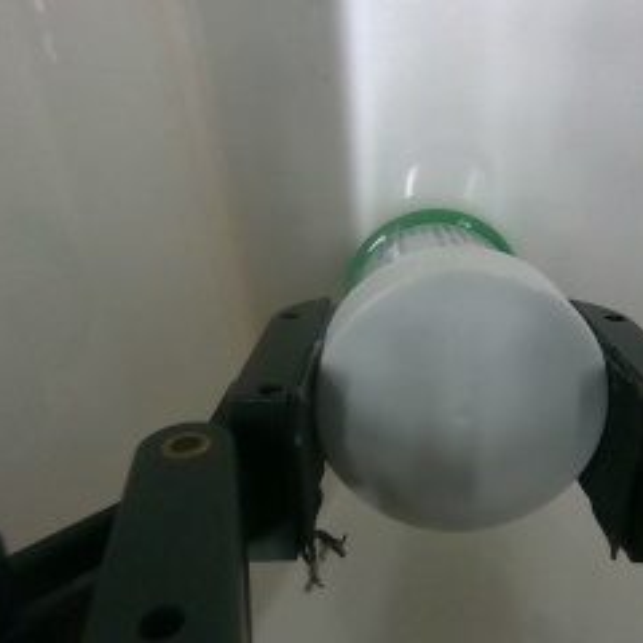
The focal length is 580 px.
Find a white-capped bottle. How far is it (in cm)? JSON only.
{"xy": [462, 389], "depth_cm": 8.0}
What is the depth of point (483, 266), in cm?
7.8
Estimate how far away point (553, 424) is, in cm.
8.1
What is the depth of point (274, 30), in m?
0.118
